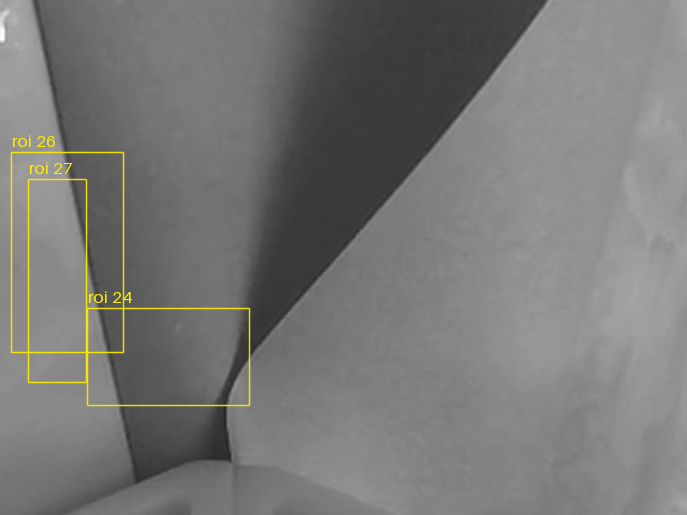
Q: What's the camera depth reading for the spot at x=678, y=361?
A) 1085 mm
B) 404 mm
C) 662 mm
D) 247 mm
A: D)
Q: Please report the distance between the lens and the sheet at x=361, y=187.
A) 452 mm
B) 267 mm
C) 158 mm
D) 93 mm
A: D)
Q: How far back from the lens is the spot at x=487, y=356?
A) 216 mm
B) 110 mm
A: B)
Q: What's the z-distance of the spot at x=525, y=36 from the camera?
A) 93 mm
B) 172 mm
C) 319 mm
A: A)
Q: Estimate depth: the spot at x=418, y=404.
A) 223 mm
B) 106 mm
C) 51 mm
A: B)
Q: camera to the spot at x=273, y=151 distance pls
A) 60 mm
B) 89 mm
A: B)
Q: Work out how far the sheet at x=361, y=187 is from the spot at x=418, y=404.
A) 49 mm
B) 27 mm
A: B)
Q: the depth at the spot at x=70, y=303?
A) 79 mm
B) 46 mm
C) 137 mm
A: A)
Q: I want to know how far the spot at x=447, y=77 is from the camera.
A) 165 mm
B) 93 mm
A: B)
